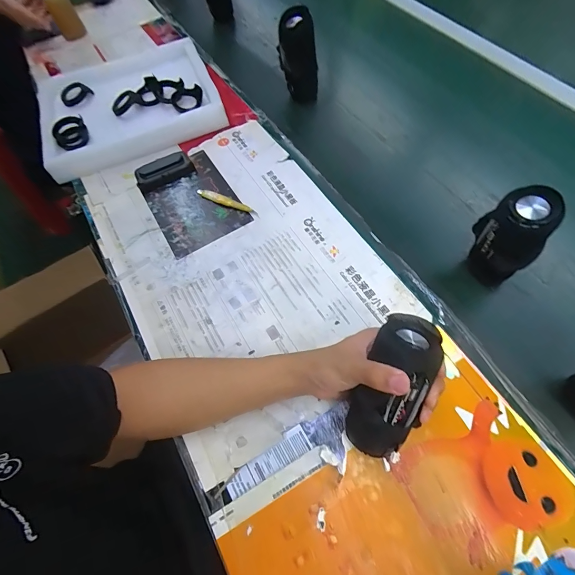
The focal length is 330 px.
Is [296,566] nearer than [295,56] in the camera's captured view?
Yes

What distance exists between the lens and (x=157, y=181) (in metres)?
0.621

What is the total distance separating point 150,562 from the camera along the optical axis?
413mm

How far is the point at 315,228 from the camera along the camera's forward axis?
0.553 m

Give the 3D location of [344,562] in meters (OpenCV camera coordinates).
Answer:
(0.060, 0.291, 0.351)

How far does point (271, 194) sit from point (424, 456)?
0.457 m

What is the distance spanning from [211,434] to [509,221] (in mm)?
447

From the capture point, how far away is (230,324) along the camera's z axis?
0.490 metres

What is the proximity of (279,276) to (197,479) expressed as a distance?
29.3 centimetres

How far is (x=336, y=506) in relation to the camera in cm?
37.3

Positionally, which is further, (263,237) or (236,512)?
(263,237)

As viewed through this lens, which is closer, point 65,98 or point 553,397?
point 553,397

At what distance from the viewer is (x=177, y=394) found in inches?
15.40

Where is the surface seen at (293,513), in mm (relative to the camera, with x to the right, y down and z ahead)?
(6, 255, 374)

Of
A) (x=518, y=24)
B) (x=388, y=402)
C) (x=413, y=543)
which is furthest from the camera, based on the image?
(x=518, y=24)

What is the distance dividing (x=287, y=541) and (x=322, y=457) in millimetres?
93

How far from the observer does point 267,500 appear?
0.381m

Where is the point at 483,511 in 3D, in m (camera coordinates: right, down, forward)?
(0.213, 0.244, 0.361)

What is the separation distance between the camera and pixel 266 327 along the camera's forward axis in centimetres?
48.1

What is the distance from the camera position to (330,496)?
37.7 centimetres

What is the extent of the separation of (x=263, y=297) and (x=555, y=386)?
1.331ft

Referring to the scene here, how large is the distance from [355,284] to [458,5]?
1250 millimetres

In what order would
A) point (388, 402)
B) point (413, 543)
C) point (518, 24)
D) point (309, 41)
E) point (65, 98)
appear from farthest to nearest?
point (518, 24), point (65, 98), point (309, 41), point (413, 543), point (388, 402)
